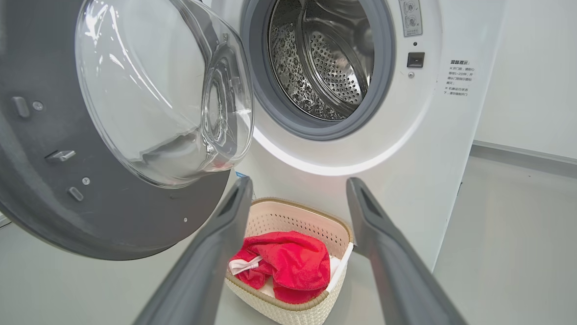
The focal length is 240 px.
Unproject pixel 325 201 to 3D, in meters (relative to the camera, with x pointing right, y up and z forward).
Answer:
(0.085, -0.091, 0.562)

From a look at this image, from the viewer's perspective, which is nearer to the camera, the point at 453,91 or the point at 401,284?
the point at 401,284

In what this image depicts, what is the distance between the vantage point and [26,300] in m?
0.581

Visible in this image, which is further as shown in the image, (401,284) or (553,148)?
(553,148)

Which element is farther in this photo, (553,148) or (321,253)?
(553,148)

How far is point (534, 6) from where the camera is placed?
60.5 cm

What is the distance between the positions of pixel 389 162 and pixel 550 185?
73.2 centimetres

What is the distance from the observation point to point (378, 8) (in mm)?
340

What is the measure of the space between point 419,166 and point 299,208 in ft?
0.930

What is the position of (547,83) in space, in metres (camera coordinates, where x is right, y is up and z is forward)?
(0.730, 0.223, 0.660)

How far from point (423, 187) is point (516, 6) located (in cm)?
62.9

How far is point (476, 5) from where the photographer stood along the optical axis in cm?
26.8

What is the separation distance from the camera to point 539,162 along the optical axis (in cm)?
83.8

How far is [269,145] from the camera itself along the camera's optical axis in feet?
1.984

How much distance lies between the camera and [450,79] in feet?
1.035

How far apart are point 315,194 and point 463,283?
0.382 metres

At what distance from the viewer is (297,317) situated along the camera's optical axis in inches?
16.32
